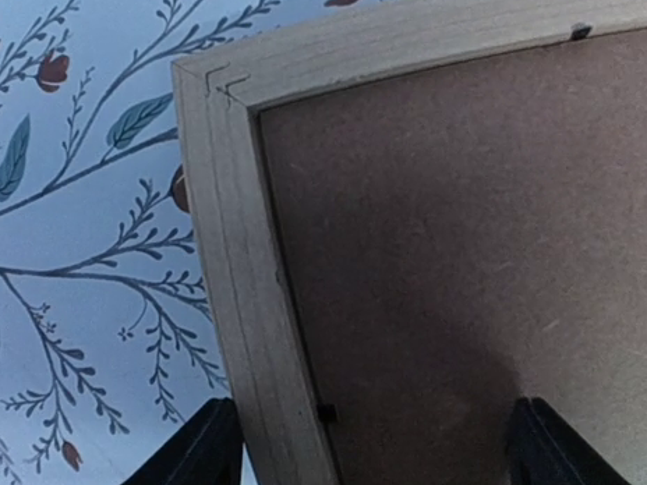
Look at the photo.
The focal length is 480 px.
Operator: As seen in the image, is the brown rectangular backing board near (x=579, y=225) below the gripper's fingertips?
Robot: No.
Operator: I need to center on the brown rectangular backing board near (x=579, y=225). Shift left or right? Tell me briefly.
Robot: right
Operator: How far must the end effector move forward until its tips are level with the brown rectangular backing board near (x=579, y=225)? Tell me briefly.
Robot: Close to 2.6 centimeters.
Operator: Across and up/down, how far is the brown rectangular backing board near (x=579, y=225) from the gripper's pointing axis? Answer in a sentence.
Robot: It's 4.7 centimeters to the right and 3.5 centimeters up.
